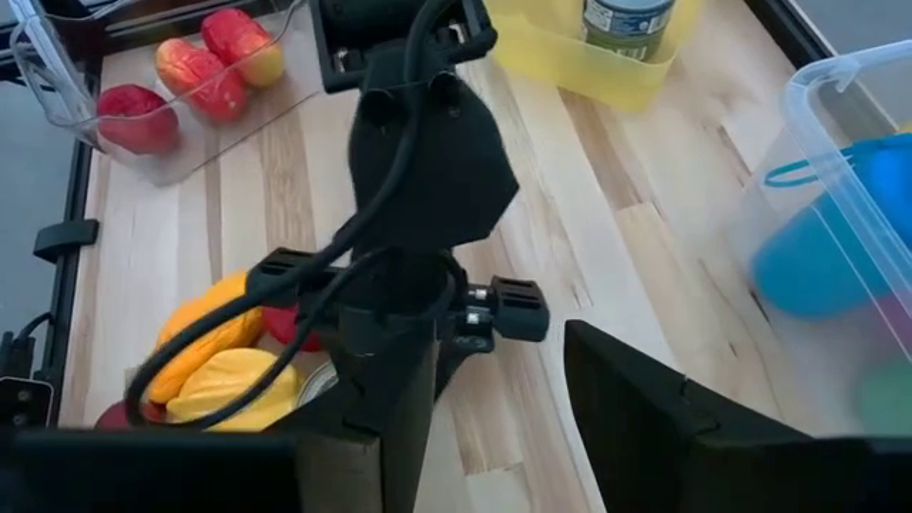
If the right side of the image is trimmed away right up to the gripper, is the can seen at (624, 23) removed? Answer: yes
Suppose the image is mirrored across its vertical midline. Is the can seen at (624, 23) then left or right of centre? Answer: left
